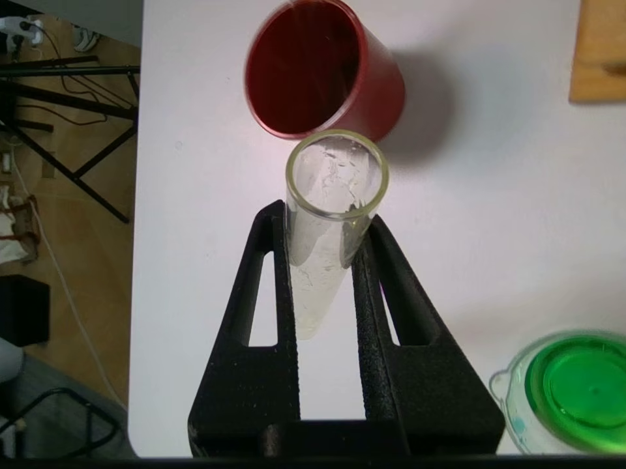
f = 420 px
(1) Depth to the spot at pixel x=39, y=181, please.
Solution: 198.1 cm
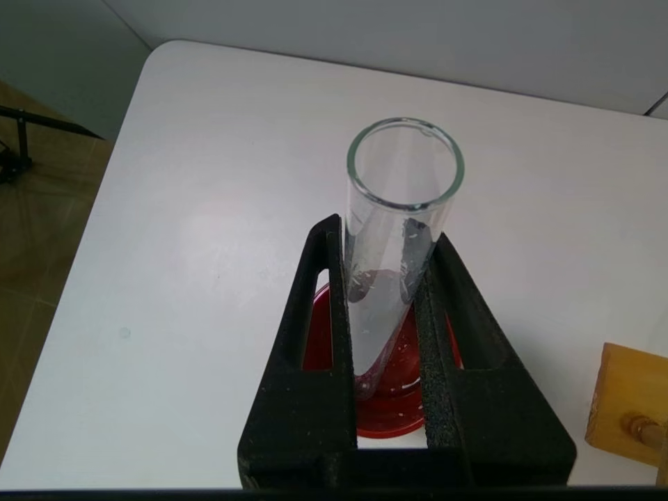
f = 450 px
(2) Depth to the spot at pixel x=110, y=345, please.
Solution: 34.9 cm
